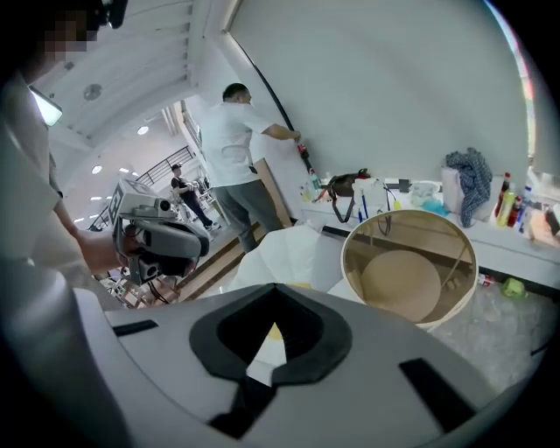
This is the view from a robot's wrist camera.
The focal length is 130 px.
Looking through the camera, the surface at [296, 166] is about 1266 mm away.
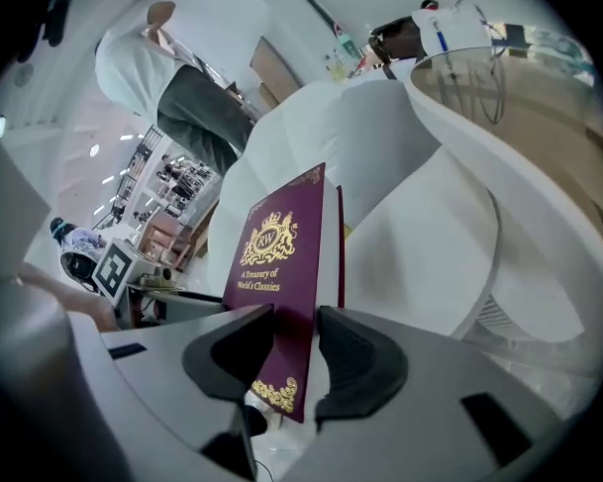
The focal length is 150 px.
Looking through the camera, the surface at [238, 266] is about 148 mm away.
